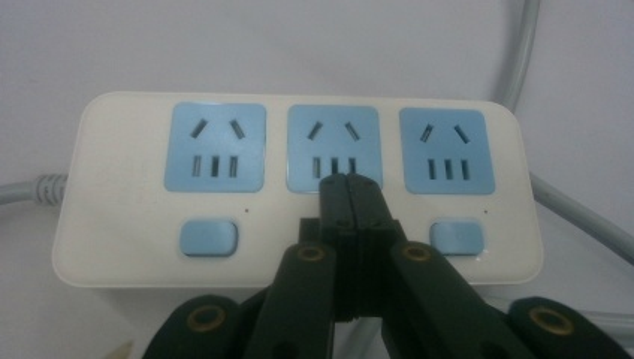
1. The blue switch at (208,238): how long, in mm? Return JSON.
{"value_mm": 18}
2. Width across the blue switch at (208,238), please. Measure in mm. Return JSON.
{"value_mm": 11}
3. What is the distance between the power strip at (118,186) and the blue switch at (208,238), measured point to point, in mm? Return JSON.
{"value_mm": 37}
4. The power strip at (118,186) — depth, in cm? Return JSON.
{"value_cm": 11.0}
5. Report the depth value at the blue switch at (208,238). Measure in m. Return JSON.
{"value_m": 0.105}
